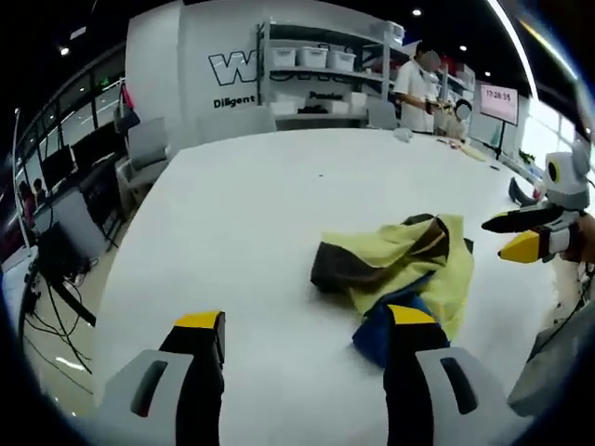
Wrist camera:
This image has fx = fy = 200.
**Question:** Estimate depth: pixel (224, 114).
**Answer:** ~88.2 cm

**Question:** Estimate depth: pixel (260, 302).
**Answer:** ~21.4 cm

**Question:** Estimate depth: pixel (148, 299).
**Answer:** ~19.6 cm

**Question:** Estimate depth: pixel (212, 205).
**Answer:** ~38.1 cm

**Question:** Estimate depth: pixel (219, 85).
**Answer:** ~184.9 cm

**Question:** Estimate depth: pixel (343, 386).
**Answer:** ~13.5 cm

